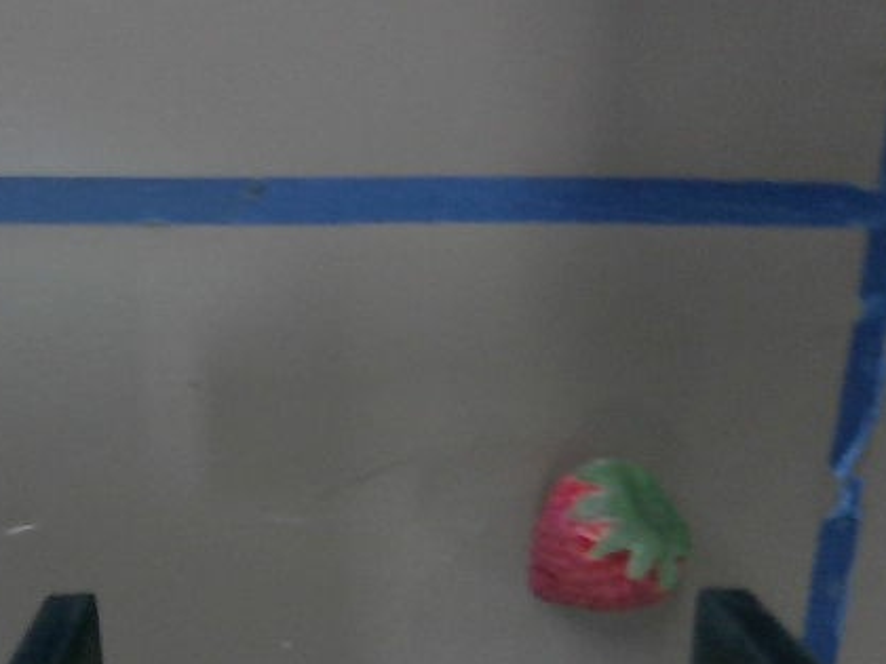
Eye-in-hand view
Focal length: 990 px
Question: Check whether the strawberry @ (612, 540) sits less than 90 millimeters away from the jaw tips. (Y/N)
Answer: Y

